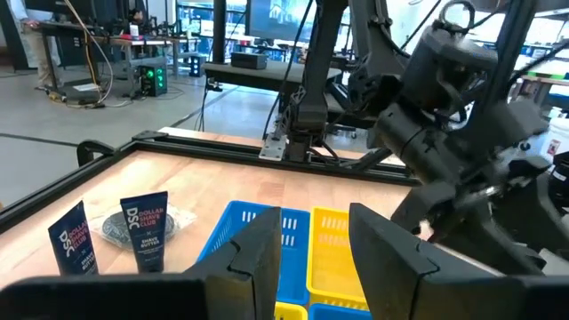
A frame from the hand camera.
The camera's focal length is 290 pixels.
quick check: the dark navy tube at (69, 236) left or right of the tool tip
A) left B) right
A)
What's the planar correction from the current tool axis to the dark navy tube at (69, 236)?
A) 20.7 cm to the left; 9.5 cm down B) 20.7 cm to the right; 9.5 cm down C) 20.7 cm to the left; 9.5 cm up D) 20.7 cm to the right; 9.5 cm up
A)
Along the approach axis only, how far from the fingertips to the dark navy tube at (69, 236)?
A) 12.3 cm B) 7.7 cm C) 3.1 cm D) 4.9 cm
A)
